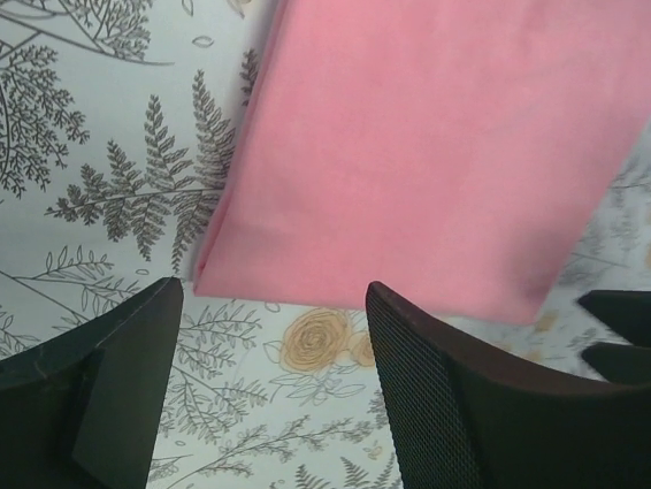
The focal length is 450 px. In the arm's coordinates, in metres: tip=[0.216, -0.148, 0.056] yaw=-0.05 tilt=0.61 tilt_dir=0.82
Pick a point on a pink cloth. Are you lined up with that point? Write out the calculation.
Pink cloth: at (450, 108)
Going straight down, the gripper lands at: (232, 247)
Gap right in the picture: about 0.091 m
Gap up in the picture: about 0.051 m
Picture right, in the arm's axes = (cos(yaw), sin(yaw)) = (cos(-0.05), sin(-0.05)) = (0.999, -0.050)
Picture up, in the arm's axes = (-sin(yaw), cos(yaw)) = (0.050, 0.999)
Move = gap right * picture right + gap up * picture up = 0.091 * (0.999, -0.050) + 0.051 * (0.050, 0.999) = (0.093, 0.046) m
Target = tip + move = (0.216, -0.148) + (0.093, 0.046) = (0.309, -0.102) m
Distance to move = sqrt(0.093^2 + 0.046^2) = 0.104 m
Lined up (within 0.02 m)? 0.104 >= 0.02, so no
